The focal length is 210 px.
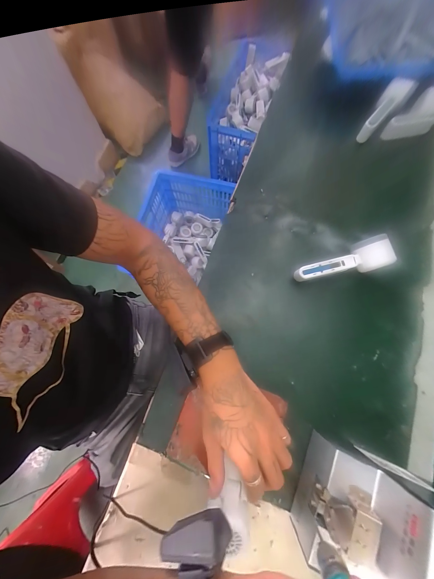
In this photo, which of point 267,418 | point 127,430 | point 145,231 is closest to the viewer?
point 267,418

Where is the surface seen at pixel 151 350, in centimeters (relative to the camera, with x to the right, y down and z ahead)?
(-15.7, 14.6, 51.0)

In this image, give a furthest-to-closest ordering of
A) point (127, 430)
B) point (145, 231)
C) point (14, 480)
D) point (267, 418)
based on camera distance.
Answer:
1. point (14, 480)
2. point (127, 430)
3. point (145, 231)
4. point (267, 418)

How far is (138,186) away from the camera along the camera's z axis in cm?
121.1

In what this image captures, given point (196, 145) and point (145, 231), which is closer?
point (145, 231)

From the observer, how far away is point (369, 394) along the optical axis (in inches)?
13.47

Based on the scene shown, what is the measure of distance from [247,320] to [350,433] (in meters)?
0.24

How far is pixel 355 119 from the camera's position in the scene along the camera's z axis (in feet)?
1.69

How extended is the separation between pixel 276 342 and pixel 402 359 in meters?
0.20

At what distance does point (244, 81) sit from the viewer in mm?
861

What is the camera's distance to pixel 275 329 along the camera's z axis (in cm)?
39.6

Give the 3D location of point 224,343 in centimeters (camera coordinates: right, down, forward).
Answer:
(1.1, 7.7, 29.8)

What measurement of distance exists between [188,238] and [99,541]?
0.91m

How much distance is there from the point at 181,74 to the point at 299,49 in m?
0.33

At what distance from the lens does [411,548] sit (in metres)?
0.20

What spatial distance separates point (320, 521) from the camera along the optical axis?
248 mm

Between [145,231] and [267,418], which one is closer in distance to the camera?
[267,418]

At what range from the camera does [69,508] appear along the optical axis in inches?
24.91

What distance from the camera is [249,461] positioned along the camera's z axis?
236 mm

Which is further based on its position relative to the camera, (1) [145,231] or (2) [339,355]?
(2) [339,355]

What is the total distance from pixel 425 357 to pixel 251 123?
3.458 ft

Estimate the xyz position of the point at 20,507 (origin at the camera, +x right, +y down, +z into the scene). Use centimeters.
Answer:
(-82.4, 91.3, 88.4)

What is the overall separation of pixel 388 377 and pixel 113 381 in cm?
51.2
